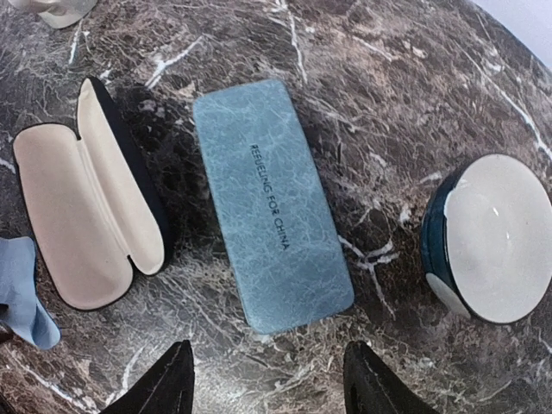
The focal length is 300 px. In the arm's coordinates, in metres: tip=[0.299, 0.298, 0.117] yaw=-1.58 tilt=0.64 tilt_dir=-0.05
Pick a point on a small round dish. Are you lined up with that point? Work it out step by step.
Small round dish: at (487, 219)
Where the gripper would land if lowered straight down: (266, 321)
Gap right in the image: about 0.134 m
Gap up in the image: about 0.053 m
Image right, in the arm's axes = (cos(yaw), sin(yaw)) = (cos(-1.58), sin(-1.58)) = (-0.009, -1.000)
Image up, in the arm's axes = (-sin(yaw), cos(yaw)) = (1.000, -0.009)
Move = gap right * image right + gap up * image up = 0.134 * (-0.009, -1.000) + 0.053 * (1.000, -0.009) = (0.052, -0.134) m
Goal = tip + move = (0.299, 0.298) + (0.052, -0.134) = (0.351, 0.164) m
Length of the move = sqrt(0.052^2 + (-0.134)^2) = 0.144 m
Lined up (within 0.02 m)? 0.144 >= 0.02, so no
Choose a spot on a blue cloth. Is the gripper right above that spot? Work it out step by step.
Blue cloth: at (26, 316)
Where the gripper would land if lowered straight down: (266, 321)
Gap right in the image: about -0.214 m
Gap up in the image: about -0.024 m
Image right, in the arm's axes = (cos(yaw), sin(yaw)) = (cos(-1.58), sin(-1.58)) = (-0.009, -1.000)
Image up, in the arm's axes = (-sin(yaw), cos(yaw)) = (1.000, -0.009)
Move = gap right * image right + gap up * image up = -0.214 * (-0.009, -1.000) + (-0.024) * (1.000, -0.009) = (-0.022, 0.214) m
Goal = tip + move = (0.299, 0.298) + (-0.022, 0.214) = (0.277, 0.512) m
Length of the move = sqrt((-0.022)^2 + 0.214^2) = 0.215 m
Lined up (within 0.02 m)? 0.215 >= 0.02, so no
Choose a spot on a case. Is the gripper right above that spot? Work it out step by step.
Case: at (98, 217)
Where the gripper would land if lowered straight down: (266, 321)
Gap right in the image: about -0.127 m
Gap up in the image: about 0.065 m
Image right, in the arm's axes = (cos(yaw), sin(yaw)) = (cos(-1.58), sin(-1.58)) = (-0.009, -1.000)
Image up, in the arm's axes = (-sin(yaw), cos(yaw)) = (1.000, -0.009)
Move = gap right * image right + gap up * image up = -0.127 * (-0.009, -1.000) + 0.065 * (1.000, -0.009) = (0.066, 0.126) m
Goal = tip + move = (0.299, 0.298) + (0.066, 0.126) = (0.365, 0.424) m
Length of the move = sqrt(0.066^2 + 0.126^2) = 0.142 m
Lined up (within 0.02 m)? 0.142 >= 0.02, so no
